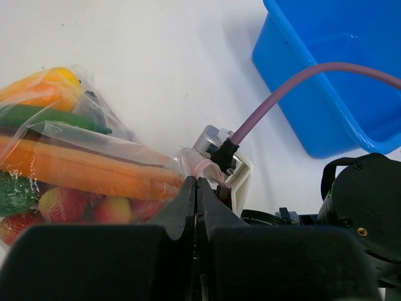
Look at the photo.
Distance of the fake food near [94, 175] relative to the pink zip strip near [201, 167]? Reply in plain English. The 3D distance between the pink zip strip near [201, 167] and the fake food near [94, 175] comes to 9.4 cm.
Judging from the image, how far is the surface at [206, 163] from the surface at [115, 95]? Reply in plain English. Measured in 3D, the distance from the surface at [206, 163] to the surface at [115, 95] is 28.3 cm.
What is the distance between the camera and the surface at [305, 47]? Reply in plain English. The distance from the camera to the surface at [305, 47] comes out to 34.7 cm.
